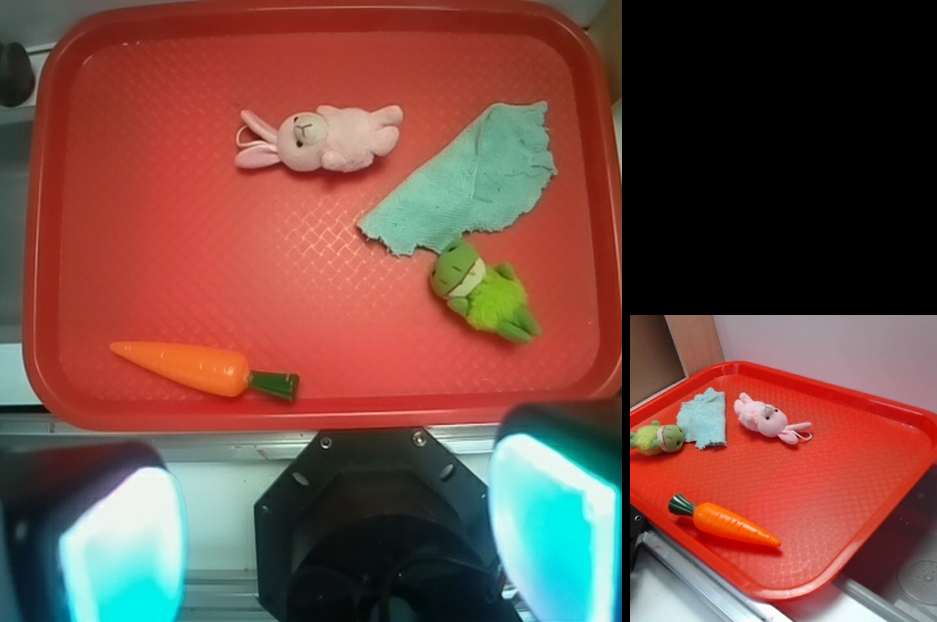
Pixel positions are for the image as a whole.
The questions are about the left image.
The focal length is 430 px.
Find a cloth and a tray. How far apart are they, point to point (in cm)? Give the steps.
Cloth: pixel (479, 175), depth ≈ 29.3 cm
Tray: pixel (65, 233), depth ≈ 29.1 cm
Gap across the image ≈ 29.3 cm
Depth gap = 29.3 − 29.1 = 0.2 cm
Distance = √(gap across the image² + depth gap²) = √(29.3² + 0.2²) = 29.3 cm
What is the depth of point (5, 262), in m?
0.298
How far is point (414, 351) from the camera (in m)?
0.289
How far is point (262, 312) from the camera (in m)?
0.289
